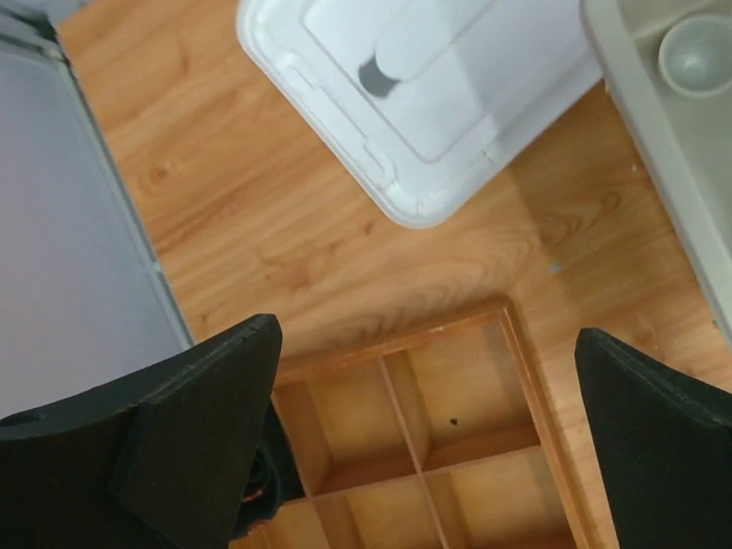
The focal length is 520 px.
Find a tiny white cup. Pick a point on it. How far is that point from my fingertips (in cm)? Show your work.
Where the fingertips would meet: pixel (425, 331), depth: about 14.9 cm
Tiny white cup: pixel (701, 53), depth: about 31.4 cm
Ahead = object depth - fingertip depth = 31.4 - 14.9 = 16.5 cm
Right of the fingertips: about 16.8 cm
Down from the fingertips: about -15.0 cm
Straight-line distance = sqrt(ahead^2 + right^2 + down^2) = sqrt(16.5^2 + 16.8^2 + (-15.0)^2) = 27.9 cm
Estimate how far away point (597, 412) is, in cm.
12.9
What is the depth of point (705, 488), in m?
0.079
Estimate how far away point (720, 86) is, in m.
0.311
